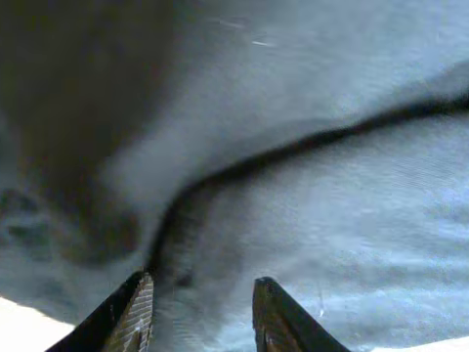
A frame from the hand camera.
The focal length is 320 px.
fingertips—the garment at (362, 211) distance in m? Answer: About 0.067 m
